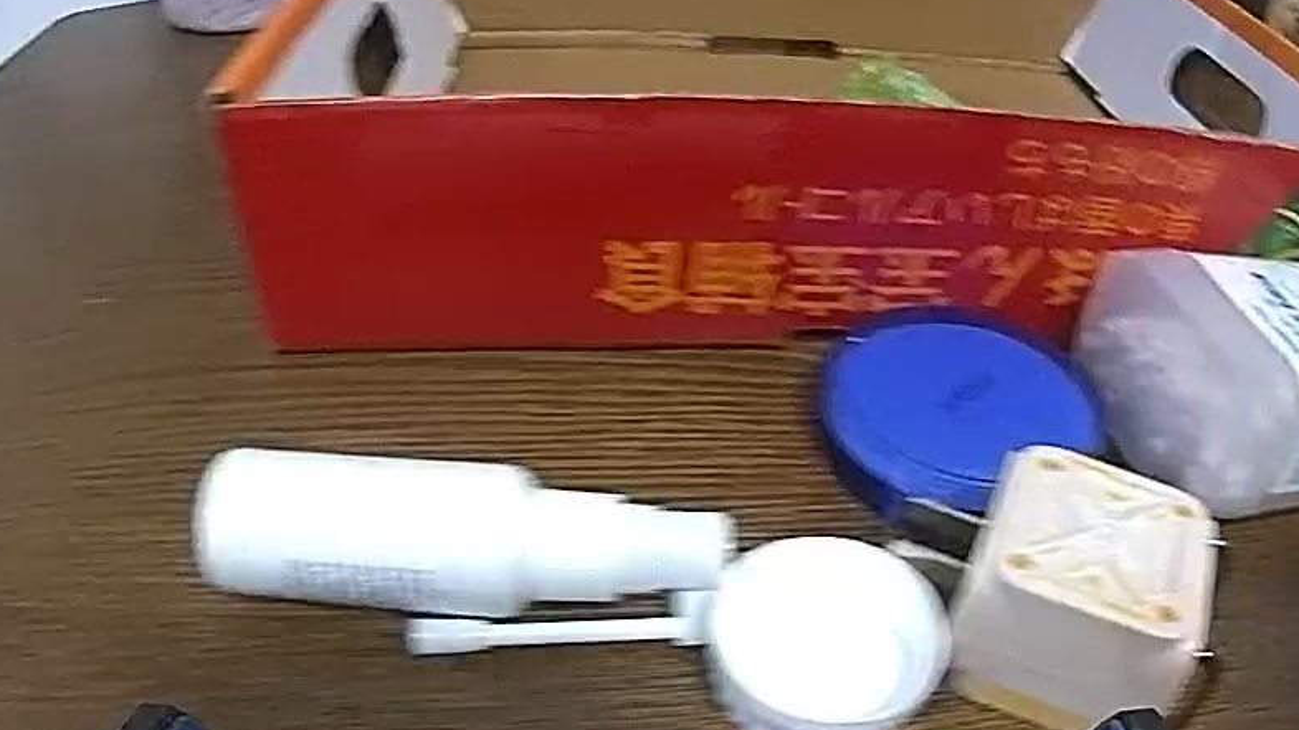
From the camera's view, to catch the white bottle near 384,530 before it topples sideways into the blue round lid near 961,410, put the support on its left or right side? Right.
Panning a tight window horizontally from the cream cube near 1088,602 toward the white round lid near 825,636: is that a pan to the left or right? Left.
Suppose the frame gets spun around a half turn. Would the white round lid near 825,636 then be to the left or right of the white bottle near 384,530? Left.
